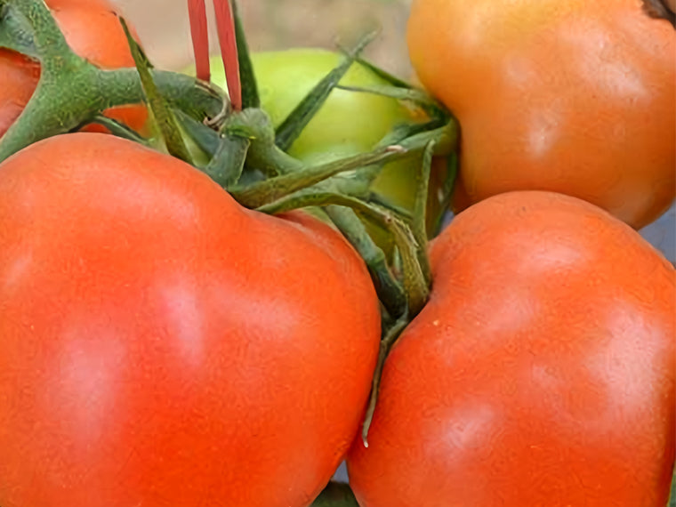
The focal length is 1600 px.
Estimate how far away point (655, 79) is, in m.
0.31
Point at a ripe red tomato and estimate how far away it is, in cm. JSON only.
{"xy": [144, 351], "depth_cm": 23.8}
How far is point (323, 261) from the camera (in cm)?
25.2
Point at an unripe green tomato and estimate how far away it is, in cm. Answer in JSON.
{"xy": [340, 118], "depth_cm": 33.7}
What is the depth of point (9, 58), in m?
0.28
